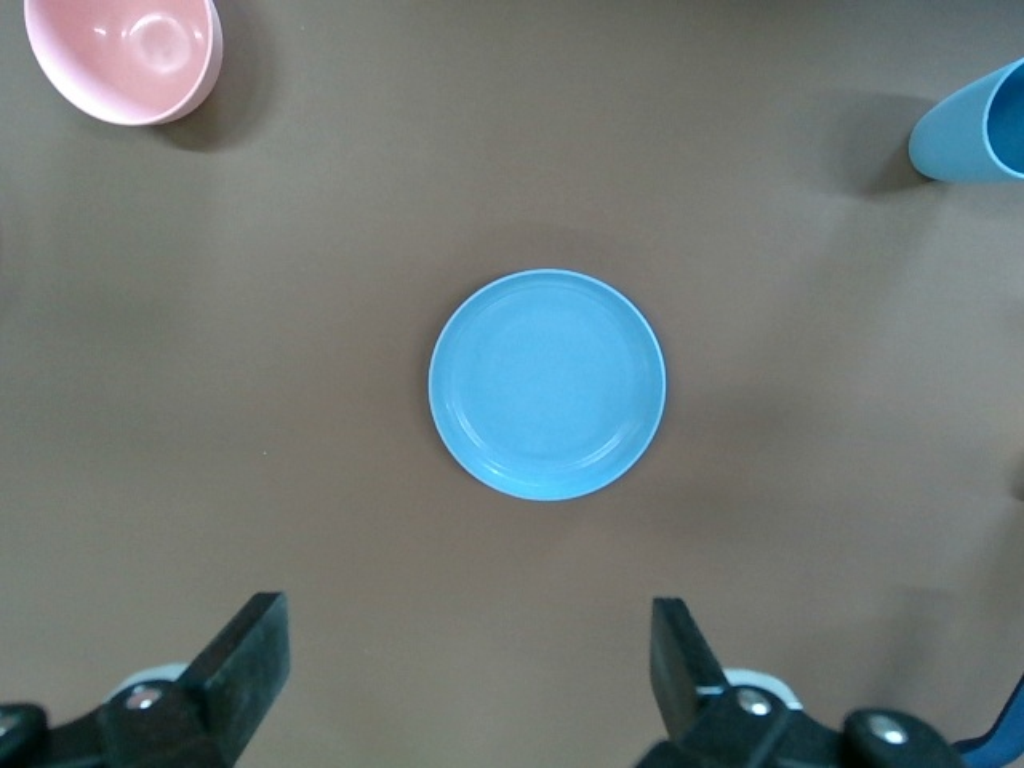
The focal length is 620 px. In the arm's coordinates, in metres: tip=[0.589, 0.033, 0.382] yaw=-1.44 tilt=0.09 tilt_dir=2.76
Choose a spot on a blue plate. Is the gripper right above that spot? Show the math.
Blue plate: at (546, 367)
Going straight down, the gripper lands at: (517, 371)
Offset right in the picture ≈ 0.025 m
Offset up in the picture ≈ 0.004 m
Picture right, in the arm's axes = (cos(yaw), sin(yaw)) = (cos(-1.44), sin(-1.44)) = (0.130, -0.991)
Picture up, in the arm's axes = (-sin(yaw), cos(yaw)) = (0.991, 0.130)
Move = offset right × picture right + offset up × picture up = 0.025 × (0.130, -0.991) + 0.004 × (0.991, 0.130) = (0.007, -0.024) m
New position = tip + move = (0.589, 0.033) + (0.007, -0.024) = (0.596, 0.009) m
Length of the move = √(0.007² + (-0.024)²) = 0.025 m
Lined up (within 0.02 m)? 0.025 ≥ 0.02, so no
